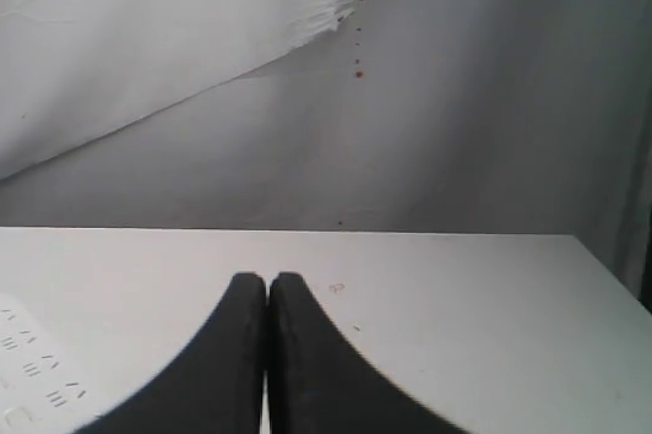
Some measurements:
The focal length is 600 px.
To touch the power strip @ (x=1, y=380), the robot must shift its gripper 17.9 cm to the left, 20.9 cm down and 25.3 cm forward.
